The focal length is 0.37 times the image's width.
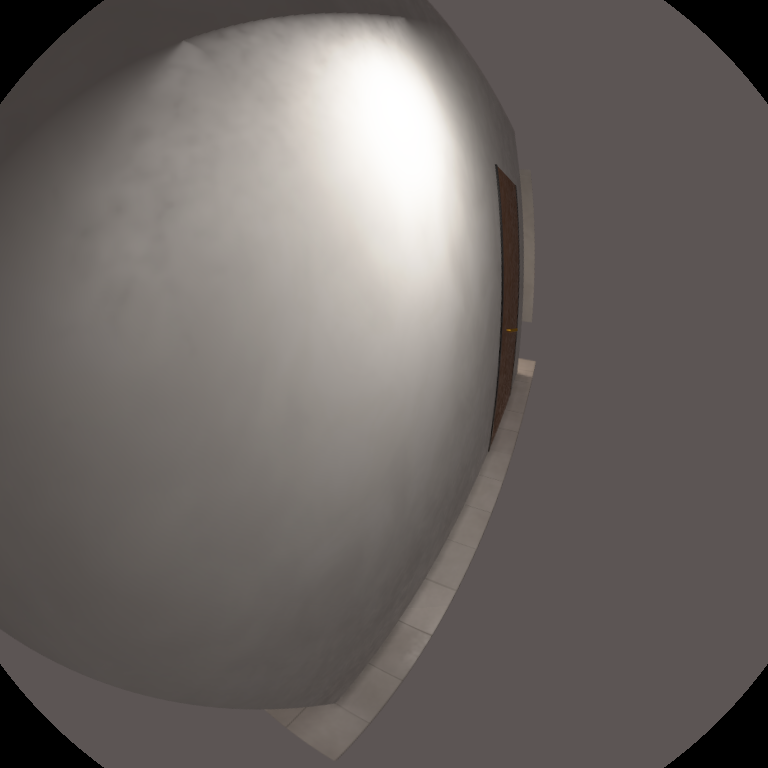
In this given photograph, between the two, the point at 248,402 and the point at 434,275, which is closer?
the point at 248,402

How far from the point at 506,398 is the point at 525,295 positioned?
2832mm

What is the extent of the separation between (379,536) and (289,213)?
2.498 ft

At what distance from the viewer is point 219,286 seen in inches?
10.11

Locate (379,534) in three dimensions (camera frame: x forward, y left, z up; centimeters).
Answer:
(70.8, 1.2, -41.1)

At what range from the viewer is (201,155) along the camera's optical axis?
0.608 ft

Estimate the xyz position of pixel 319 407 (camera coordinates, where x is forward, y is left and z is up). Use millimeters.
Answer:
(431, 99, -36)

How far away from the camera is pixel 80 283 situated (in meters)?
0.131

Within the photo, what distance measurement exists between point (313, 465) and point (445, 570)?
56.32 inches

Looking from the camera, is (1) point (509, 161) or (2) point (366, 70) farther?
(1) point (509, 161)

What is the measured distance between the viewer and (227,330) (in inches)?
10.93

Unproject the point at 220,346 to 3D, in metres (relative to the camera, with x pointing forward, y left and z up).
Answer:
(0.274, 0.177, 0.041)

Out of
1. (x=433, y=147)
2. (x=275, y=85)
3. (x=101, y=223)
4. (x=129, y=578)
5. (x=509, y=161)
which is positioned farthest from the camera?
(x=509, y=161)

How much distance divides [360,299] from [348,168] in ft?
0.744

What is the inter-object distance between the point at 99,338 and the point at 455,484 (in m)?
1.467

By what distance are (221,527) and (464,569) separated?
5.114ft

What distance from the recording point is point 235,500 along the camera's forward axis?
1.038 feet

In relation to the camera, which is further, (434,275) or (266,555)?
(434,275)

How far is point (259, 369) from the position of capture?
0.325m

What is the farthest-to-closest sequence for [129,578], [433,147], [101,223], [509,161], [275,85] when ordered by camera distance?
[509,161] > [433,147] > [275,85] > [129,578] > [101,223]

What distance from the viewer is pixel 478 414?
4.903 ft

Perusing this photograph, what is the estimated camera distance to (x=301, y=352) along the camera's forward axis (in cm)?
38.0

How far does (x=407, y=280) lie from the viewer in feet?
1.926
